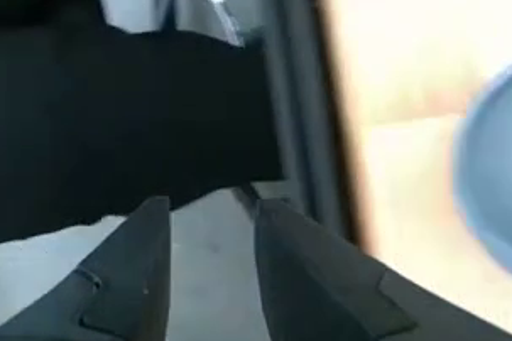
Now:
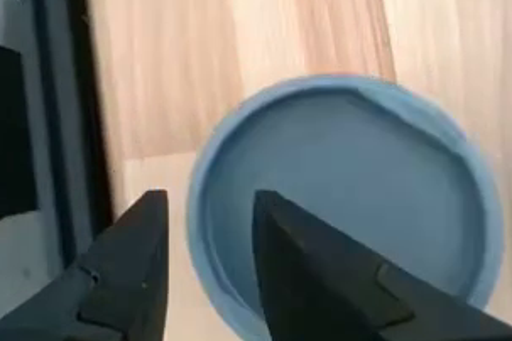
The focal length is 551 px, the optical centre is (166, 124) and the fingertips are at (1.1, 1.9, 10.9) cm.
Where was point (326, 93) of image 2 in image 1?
out of view
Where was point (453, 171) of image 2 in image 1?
out of view
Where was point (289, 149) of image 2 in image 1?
out of view
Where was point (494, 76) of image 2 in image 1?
out of view
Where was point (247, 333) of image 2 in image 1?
out of view
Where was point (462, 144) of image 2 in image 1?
out of view
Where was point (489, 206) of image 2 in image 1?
out of view
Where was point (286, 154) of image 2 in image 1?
out of view
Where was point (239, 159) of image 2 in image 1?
[502, 119]
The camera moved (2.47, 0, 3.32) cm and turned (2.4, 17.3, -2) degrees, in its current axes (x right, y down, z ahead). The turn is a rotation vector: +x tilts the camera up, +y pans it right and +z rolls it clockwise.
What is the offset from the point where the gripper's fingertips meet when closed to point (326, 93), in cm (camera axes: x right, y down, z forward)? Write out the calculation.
Same point in image 1: out of view, so can't triangulate
Depth by eye: about 11.5 cm
Right of the camera = (x - centre x) * depth / focal length = (326 - 166) * 11.5 / 551 = 3.3 cm
Down from the camera = (y - centre y) * depth / focal length = (93 - 124) * 11.5 / 551 = -0.6 cm
Offset = (right, down, depth) - fingertips = (3.3, -0.6, 11.5) - (1.1, 1.9, 10.9) = (2.2, -2.5, 0.6) cm
Is that point where the fingertips would close? no
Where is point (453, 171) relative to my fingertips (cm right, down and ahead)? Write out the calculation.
Same point in image 1: out of view, so can't triangulate
Depth by eye: about 10.7 cm
Right of the camera = (x - centre x) * depth / focal length = (453 - 166) * 10.7 / 551 = 5.6 cm
Down from the camera = (y - centre y) * depth / focal length = (171 - 124) * 10.7 / 551 = 0.9 cm
Offset = (right, down, depth) - fingertips = (5.6, 0.9, 10.7) - (1.1, 1.9, 10.9) = (4.5, -1.0, -0.2) cm
Is that point where the fingertips would close? maybe
